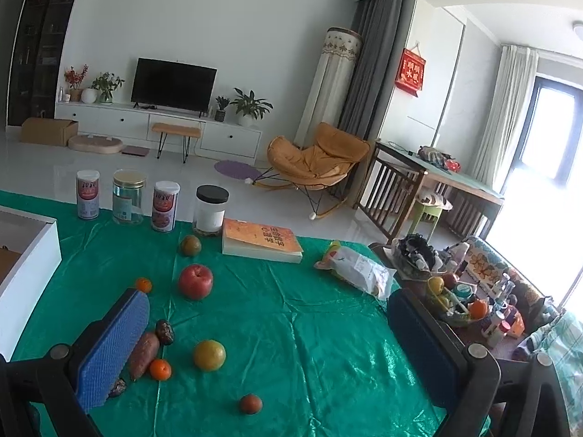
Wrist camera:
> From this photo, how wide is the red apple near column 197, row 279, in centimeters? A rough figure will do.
The real width of the red apple near column 197, row 279 is roughly 7 centimeters.
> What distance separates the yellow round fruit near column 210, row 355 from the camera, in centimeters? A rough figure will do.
In this image, the depth of the yellow round fruit near column 210, row 355 is roughly 39 centimeters.
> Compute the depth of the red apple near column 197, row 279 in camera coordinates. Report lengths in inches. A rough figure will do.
Along the camera's viewing axis, the red apple near column 197, row 279 is 21 inches out.
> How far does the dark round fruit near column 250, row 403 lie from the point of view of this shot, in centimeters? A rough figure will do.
Along the camera's viewing axis, the dark round fruit near column 250, row 403 is 34 centimeters out.
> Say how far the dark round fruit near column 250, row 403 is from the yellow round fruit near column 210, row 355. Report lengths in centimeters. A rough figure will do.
The Euclidean distance from the dark round fruit near column 250, row 403 to the yellow round fruit near column 210, row 355 measures 10 centimeters.
